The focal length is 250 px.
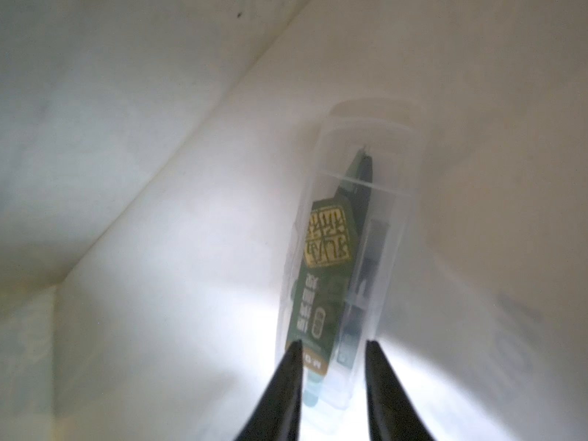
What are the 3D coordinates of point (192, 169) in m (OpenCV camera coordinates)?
(-0.057, -0.027, 0.150)

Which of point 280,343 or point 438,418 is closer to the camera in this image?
point 438,418

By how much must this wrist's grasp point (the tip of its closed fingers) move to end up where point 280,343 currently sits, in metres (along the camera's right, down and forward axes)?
(-0.020, 0.012, 0.039)

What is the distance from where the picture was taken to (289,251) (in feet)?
0.42

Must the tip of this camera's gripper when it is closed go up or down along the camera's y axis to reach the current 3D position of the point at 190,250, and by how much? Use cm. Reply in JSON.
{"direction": "up", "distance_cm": 3.3}

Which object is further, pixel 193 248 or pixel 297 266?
pixel 193 248

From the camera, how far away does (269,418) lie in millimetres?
62

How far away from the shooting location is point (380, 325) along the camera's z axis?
0.11m

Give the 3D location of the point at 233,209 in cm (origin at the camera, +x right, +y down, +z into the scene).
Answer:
(-3.2, -0.6, 13.9)

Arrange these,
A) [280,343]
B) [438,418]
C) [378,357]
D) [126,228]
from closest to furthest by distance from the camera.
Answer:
[378,357] → [438,418] → [280,343] → [126,228]

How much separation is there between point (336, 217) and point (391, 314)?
4.9 centimetres

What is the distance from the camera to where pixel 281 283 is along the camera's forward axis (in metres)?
0.13

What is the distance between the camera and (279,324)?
13.5 cm

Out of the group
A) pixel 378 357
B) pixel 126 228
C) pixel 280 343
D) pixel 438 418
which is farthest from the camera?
pixel 126 228

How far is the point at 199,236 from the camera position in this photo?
149mm

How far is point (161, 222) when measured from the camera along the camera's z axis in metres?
0.16

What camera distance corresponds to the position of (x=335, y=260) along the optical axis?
0.371 ft

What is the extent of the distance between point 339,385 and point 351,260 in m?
0.06

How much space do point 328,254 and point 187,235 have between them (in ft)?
0.28

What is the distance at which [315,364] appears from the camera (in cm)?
11.8

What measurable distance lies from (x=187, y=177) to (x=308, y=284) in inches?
3.62

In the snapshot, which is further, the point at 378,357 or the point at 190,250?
the point at 190,250

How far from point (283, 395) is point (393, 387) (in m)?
0.03

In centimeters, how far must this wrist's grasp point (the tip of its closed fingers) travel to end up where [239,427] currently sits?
9.2

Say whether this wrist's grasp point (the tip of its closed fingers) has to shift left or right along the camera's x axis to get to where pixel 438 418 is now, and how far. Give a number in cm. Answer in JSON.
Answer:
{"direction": "right", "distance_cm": 5.1}

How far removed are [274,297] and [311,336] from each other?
28 millimetres

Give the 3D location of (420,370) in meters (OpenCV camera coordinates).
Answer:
(0.058, 0.063, 0.107)
